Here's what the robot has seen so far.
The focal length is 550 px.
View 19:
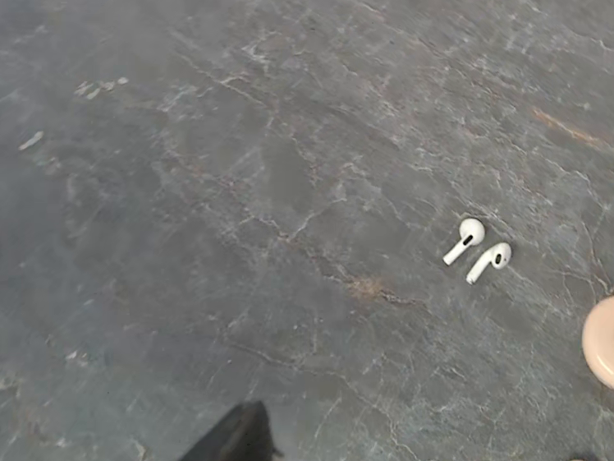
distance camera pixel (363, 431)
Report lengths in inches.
Looks like 13 inches.

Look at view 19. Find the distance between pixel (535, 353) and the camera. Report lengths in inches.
About 13 inches.

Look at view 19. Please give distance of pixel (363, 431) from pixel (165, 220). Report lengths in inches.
~7 inches

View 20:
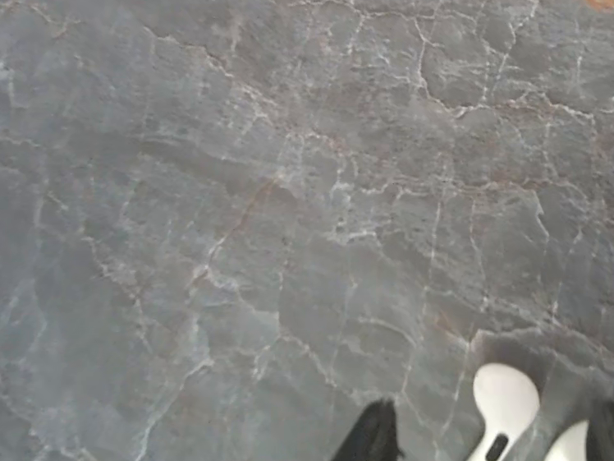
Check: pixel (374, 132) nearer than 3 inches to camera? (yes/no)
no

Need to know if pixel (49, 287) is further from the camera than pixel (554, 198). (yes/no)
yes

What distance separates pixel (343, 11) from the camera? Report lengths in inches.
Roughly 7 inches.

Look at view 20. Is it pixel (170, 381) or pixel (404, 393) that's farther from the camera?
Looks like pixel (170, 381).

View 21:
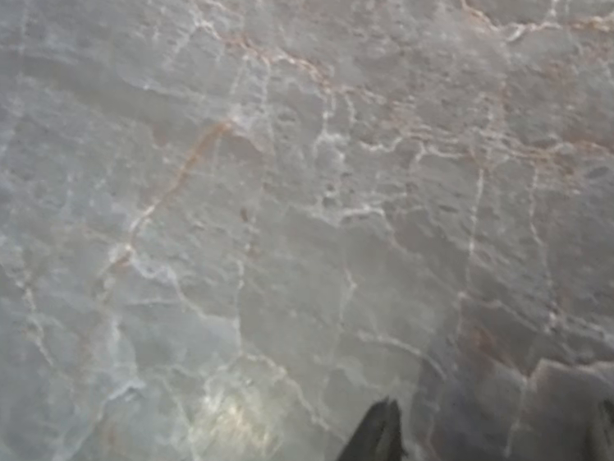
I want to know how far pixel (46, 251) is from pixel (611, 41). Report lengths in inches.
Somewhere around 5 inches.

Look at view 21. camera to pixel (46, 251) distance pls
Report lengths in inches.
6 inches from the camera.

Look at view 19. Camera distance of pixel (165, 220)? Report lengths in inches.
I'd estimate 17 inches.

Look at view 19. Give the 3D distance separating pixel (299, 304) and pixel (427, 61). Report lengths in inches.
8 inches

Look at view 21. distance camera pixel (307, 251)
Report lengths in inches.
I'd estimate 5 inches.

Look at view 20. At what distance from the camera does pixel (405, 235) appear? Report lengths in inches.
Roughly 6 inches.

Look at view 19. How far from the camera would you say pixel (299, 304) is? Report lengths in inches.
Maybe 15 inches.

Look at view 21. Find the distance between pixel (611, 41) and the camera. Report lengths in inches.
3 inches from the camera.

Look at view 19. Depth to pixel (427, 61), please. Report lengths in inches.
It's about 17 inches away.

